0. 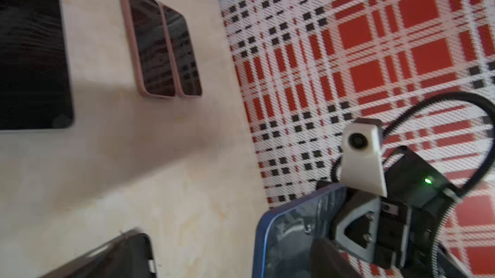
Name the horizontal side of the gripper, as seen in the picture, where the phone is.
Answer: left
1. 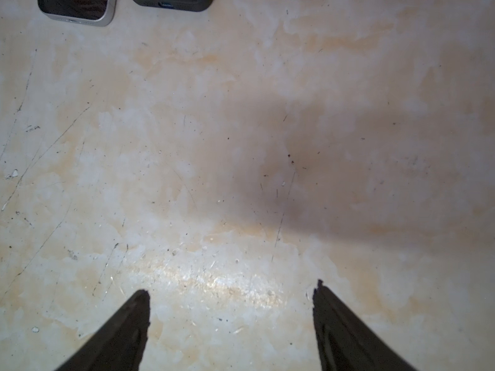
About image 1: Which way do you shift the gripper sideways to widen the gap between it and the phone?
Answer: right
